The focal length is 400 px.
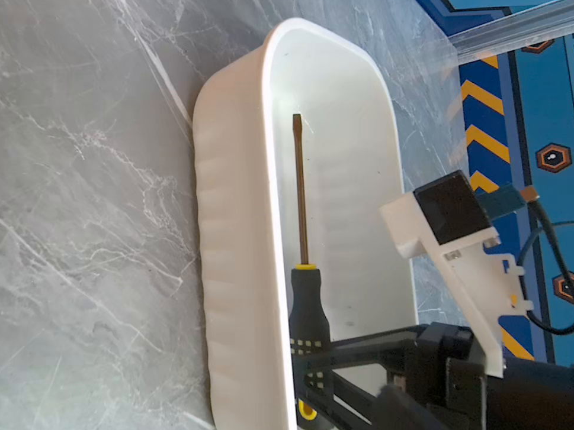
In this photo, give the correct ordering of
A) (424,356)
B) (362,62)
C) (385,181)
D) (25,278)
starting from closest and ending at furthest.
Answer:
(25,278) < (424,356) < (362,62) < (385,181)

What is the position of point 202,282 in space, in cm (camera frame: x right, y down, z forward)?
(-5.1, 3.7, 23.2)

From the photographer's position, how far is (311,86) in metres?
0.30

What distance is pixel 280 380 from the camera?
0.19 m

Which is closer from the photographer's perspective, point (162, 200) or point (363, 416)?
point (162, 200)

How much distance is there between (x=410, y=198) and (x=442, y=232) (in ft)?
0.08

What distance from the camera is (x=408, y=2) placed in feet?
1.91

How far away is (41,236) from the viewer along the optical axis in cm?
15.4

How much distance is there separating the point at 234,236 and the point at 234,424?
92mm

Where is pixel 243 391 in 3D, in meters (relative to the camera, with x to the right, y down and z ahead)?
(-0.024, 0.083, 0.208)

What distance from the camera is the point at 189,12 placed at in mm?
237

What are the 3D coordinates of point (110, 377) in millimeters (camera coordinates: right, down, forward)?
(-84, 72, 180)

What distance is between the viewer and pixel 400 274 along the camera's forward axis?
331 mm

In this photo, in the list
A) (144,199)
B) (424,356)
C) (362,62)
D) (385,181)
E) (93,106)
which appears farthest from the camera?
(385,181)

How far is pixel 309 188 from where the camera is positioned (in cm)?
34.1

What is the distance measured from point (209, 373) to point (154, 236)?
0.08 metres

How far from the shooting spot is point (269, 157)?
19.2 centimetres

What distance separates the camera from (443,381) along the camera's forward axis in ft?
0.78

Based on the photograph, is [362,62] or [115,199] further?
[362,62]

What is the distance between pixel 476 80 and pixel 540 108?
11.3cm

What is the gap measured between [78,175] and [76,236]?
2.7cm

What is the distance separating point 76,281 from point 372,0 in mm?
452
